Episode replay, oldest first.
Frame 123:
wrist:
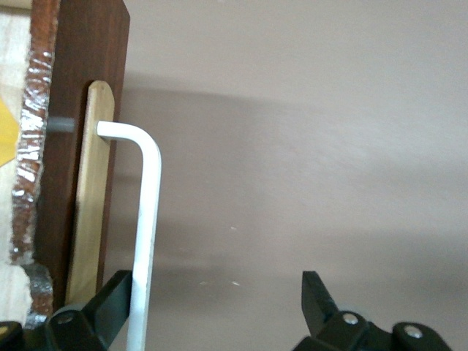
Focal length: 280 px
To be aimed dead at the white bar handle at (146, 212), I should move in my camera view up.
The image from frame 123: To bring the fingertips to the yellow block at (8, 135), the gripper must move 0.136 m to the left, 0.088 m up and 0.023 m forward.
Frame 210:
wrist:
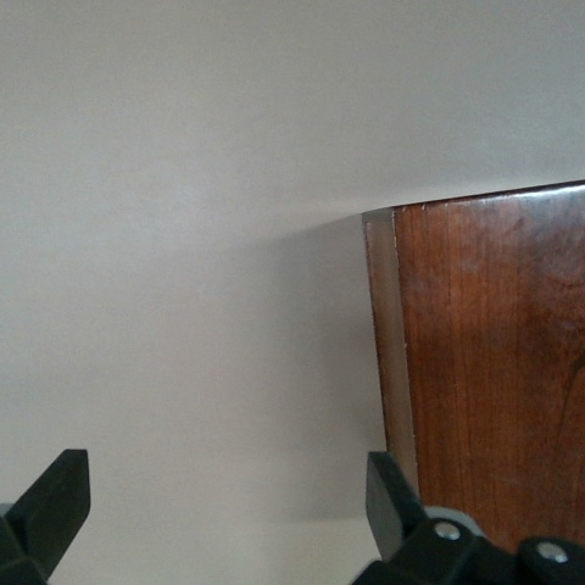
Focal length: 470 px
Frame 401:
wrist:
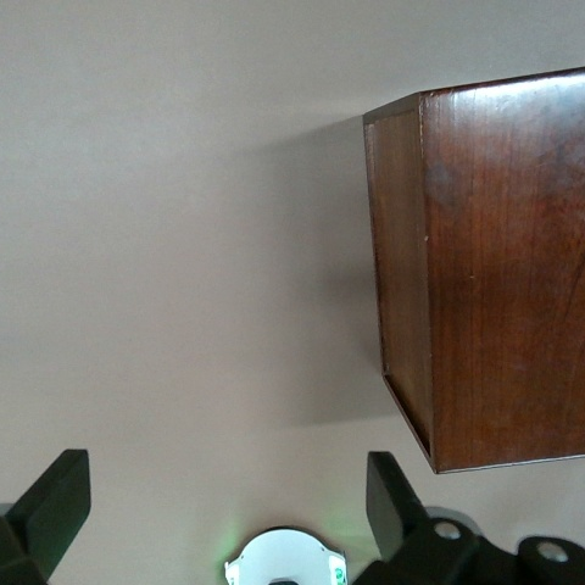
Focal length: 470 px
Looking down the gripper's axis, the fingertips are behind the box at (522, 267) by 0.237 m.
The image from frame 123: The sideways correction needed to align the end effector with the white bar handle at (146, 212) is 0.033 m to the left.
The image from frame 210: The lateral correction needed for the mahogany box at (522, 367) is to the right.
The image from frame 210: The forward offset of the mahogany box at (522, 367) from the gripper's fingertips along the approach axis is 0.218 m.
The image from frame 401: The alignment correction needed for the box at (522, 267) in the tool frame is 0.232 m to the right and 0.067 m up.
